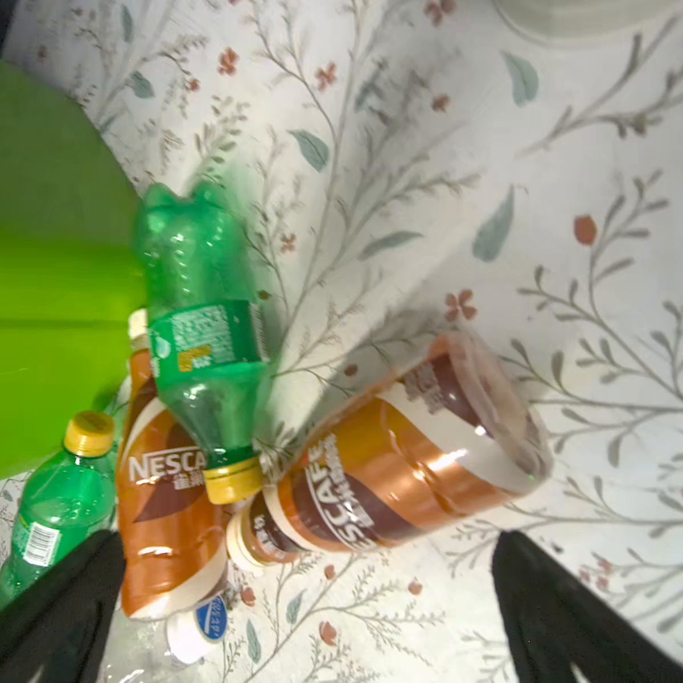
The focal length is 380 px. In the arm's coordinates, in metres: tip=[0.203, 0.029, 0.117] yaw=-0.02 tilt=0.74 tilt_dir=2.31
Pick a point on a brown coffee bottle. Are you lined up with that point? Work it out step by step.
Brown coffee bottle: at (409, 468)
Spot straight below the gripper: (375, 492)
Offset right in the picture ≈ 0.013 m
Offset up in the picture ≈ 0.010 m
Picture right, in the arm's axes = (cos(yaw), sin(yaw)) = (cos(-0.02), sin(-0.02)) = (1.000, -0.020)
Picture up, in the arm's axes = (-sin(yaw), cos(yaw)) = (0.020, 1.000)
Move = offset right × picture right + offset up × picture up = 0.013 × (1.000, -0.020) + 0.010 × (0.020, 1.000) = (0.013, 0.010) m
New position = tip + move = (0.203, 0.029) + (0.013, 0.010) = (0.216, 0.039) m
Distance to move = √(0.013² + 0.010²) = 0.016 m
Lined up (within 0.02 m)? 0.016 < 0.02, so yes
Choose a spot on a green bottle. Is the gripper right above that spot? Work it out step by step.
Green bottle: at (204, 331)
Spot straight below the gripper: (375, 492)
Offset right in the picture ≈ -0.089 m
Offset up in the picture ≈ 0.055 m
Picture right, in the arm's axes = (cos(yaw), sin(yaw)) = (cos(-0.02), sin(-0.02)) = (1.000, -0.020)
Picture up, in the arm's axes = (-sin(yaw), cos(yaw)) = (0.020, 1.000)
Move = offset right × picture right + offset up × picture up = -0.089 × (1.000, -0.020) + 0.055 × (0.020, 1.000) = (-0.088, 0.057) m
New position = tip + move = (0.203, 0.029) + (-0.088, 0.057) = (0.115, 0.086) m
Distance to move = √((-0.088)² + 0.057²) = 0.105 m
Lined up (within 0.02 m)? 0.105 ≥ 0.02, so no
